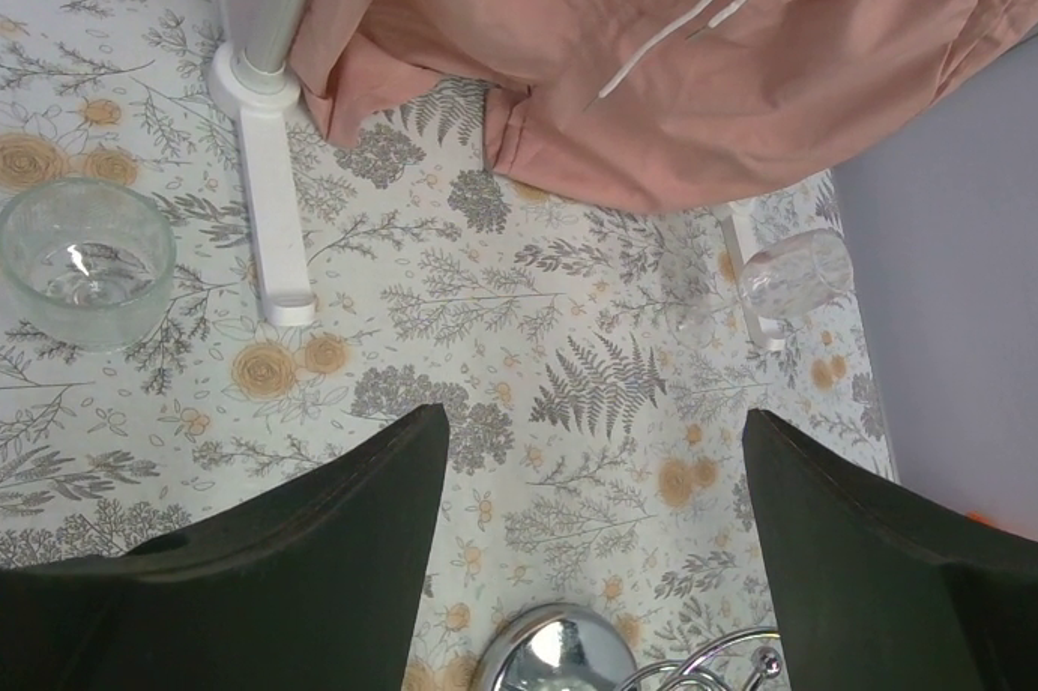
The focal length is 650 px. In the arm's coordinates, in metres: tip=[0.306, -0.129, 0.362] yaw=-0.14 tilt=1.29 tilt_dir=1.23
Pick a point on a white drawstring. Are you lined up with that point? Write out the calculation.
White drawstring: pixel (681, 21)
Spot straight below the gripper: (291, 516)
Gap right in the picture ≈ 0.144 m
Gap up in the picture ≈ 0.305 m
Picture right, in the arm's axes = (cos(yaw), sin(yaw)) = (cos(-0.14), sin(-0.14)) = (0.990, -0.140)
Picture up, in the arm's axes = (-sin(yaw), cos(yaw)) = (0.140, 0.990)
Move = gap right · picture right + gap up · picture up = 0.144 · (0.990, -0.140) + 0.305 · (0.140, 0.990) = (0.185, 0.282) m
Goal = tip + move = (0.306, -0.129) + (0.185, 0.282) = (0.491, 0.153) m
Distance to move = √(0.185² + 0.282²) = 0.337 m
Lined up (within 0.02 m)? 0.337 ≥ 0.02, so no
